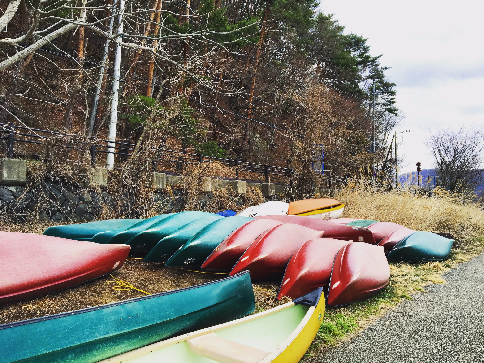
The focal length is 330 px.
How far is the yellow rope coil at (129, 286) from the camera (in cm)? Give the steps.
Edges: (110, 274), (152, 294)
True span ≈ 39.4 cm
Apparent span = √((152 - 110)² + (294 - 274)²) = 47 px
Distance = focal length · true span / apparent span = 330 · 39.4 / 47 = 276.6 cm
